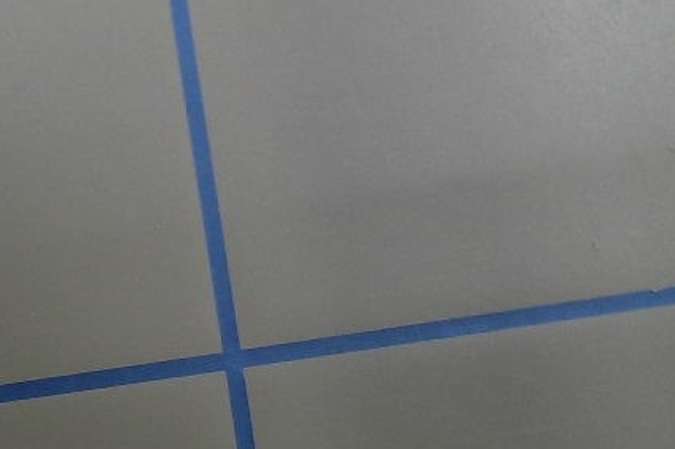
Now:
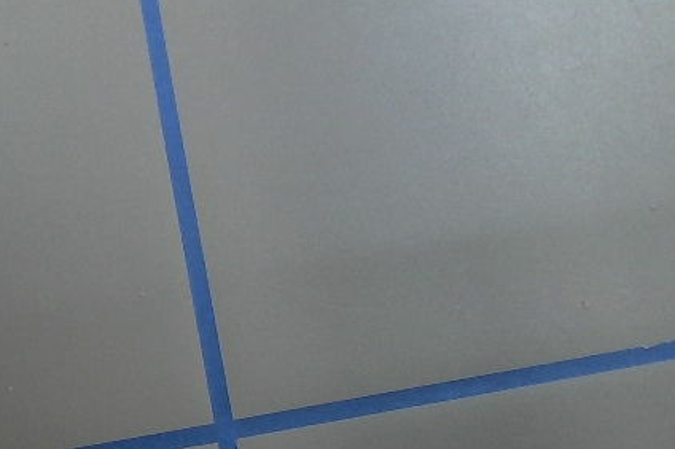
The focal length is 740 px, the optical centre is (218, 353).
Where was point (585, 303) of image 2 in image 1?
[595, 244]
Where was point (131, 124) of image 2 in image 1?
[150, 61]
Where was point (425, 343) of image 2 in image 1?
[431, 280]
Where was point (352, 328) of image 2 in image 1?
[359, 264]
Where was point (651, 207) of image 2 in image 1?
[671, 148]
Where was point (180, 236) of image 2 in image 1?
[195, 171]
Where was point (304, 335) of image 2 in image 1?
[312, 270]
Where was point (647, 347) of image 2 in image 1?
[656, 290]
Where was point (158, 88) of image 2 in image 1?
[177, 24]
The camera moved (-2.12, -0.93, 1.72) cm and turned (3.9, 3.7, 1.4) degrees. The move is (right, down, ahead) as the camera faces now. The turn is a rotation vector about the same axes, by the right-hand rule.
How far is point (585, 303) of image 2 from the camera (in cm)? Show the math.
Match in image 1: (595, 244)
Lens distortion: small
With the camera's turn undone = (595, 244) rotated by (-3.9, -3.7, -1.4) degrees = (532, 289)
Parallax in x = 532 − 585 = -53 px
Pixels from centre = 532 − 218 = 314 px
Depth = (focal length × move right − pixels from centre × move ahead) / parallax = (740 × (-2.12) − 314 × 1.72) / (-53) = (-1568.8 − 540.08) / (-53) = -2108.88 / (-53) = 39.8 cm
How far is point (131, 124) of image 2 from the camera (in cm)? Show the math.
Match in image 1: (150, 61)
Lens distortion: small
With the camera's turn undone = (150, 61) rotated by (-3.9, -3.7, -1.4) degrees = (97, 118)
Parallax in x = 97 − 131 = -34 px
Pixels from centre = 97 − 218 = -121 px
Depth = (focal length × move right − pixels from centre × move ahead) / parallax = (740 × (-2.12) − (-121) × 1.72) / (-34) = (-1568.8 − (-208.12)) / (-34) = -1360.68 / (-34) = 40.0 cm
